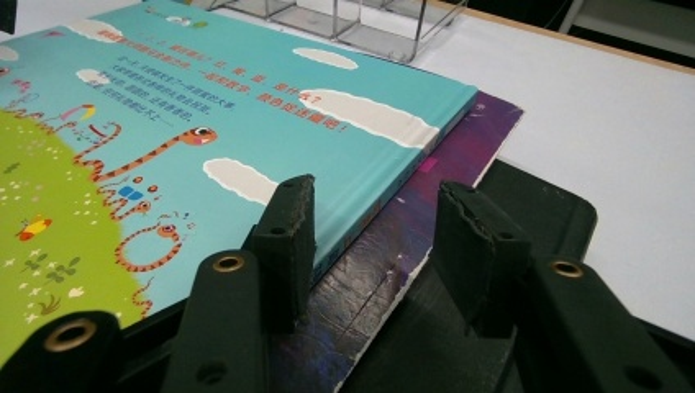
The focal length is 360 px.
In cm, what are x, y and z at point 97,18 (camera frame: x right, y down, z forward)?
(-18.3, -13.1, 25.9)

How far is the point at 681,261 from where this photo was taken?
0.604 feet

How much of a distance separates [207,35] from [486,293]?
9.44 inches

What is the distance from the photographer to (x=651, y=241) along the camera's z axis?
192mm

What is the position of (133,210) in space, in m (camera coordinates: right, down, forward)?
(-0.068, 0.004, 0.113)

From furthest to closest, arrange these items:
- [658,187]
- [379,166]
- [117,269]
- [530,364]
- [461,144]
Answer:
[658,187], [461,144], [379,166], [117,269], [530,364]

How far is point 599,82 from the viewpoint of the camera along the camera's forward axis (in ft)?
1.014

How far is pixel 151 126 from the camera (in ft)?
0.540

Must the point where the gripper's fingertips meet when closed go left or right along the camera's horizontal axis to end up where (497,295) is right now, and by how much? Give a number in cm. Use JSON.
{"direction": "right", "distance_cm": 2.3}

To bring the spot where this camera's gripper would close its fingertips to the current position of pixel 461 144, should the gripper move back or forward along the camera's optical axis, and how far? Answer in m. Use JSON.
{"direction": "forward", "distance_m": 0.052}

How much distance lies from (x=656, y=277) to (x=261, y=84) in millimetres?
225

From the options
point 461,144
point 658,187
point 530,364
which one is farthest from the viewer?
point 658,187

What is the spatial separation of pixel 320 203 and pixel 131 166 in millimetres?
80

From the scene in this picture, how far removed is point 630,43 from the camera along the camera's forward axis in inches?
58.97

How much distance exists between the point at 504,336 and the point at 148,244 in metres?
0.094

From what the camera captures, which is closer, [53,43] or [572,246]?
[572,246]

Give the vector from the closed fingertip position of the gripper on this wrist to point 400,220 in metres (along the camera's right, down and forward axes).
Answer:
(0.009, 0.001, 0.006)

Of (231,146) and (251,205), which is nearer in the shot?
(251,205)

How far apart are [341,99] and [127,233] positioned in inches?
4.50

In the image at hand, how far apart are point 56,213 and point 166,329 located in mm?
77

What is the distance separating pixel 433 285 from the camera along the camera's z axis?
123mm

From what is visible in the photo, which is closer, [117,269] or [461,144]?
[117,269]

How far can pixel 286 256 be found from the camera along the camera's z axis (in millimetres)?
72

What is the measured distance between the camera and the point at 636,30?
1414 millimetres

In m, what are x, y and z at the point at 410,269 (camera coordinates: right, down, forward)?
(0.021, 0.024, 0.118)

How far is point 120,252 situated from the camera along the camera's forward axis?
0.321ft

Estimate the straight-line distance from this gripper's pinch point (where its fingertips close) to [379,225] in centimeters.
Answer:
0.5
